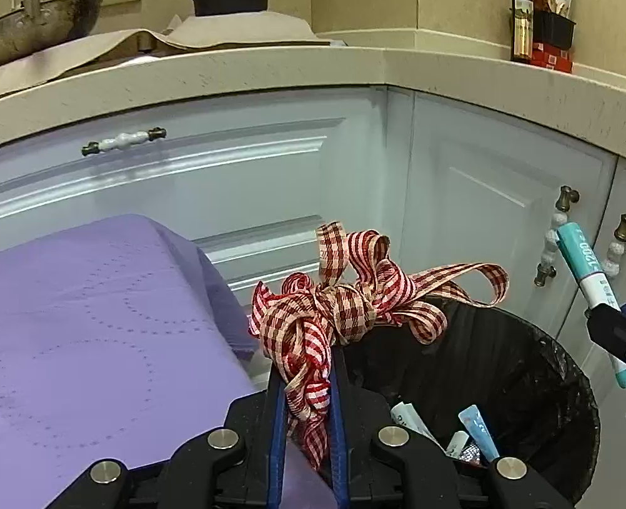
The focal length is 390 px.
Estimate how far from the lens the countertop at (239, 80) is.
(A) 885 millimeters
(B) 479 millimeters
(C) 1634 millimeters
=> B
please estimate depth for the red-and-white checked ribbon bow at (352, 306)
(A) 114 millimeters
(B) 209 millimeters
=> A
From the camera, how far is the black trash bin at (551, 399)?
(A) 645 millimeters
(B) 303 millimeters
=> B
What's the camera's distance to the purple cloth at (20, 349)?
(A) 468 millimeters
(B) 215 millimeters
(C) 99 millimeters
=> B
What's farther from the viewpoint: the surface at (285, 154) or the surface at (535, 371)?
(A) the surface at (285, 154)
(B) the surface at (535, 371)
=> A
Determine the additional camera distance of the surface at (6, 70) over the surface at (198, 464).
(A) 387 millimeters
(B) 1016 millimeters
(C) 1645 millimeters
(D) 627 millimeters
=> A
Tell me the distance from the viewpoint to the surface at (302, 172).
(A) 142 millimeters
(B) 294 millimeters
(C) 609 millimeters
(D) 1258 millimeters
=> C
How far does the camera sit from the surface at (256, 191)?
(A) 968 millimeters
(B) 590 millimeters
=> B
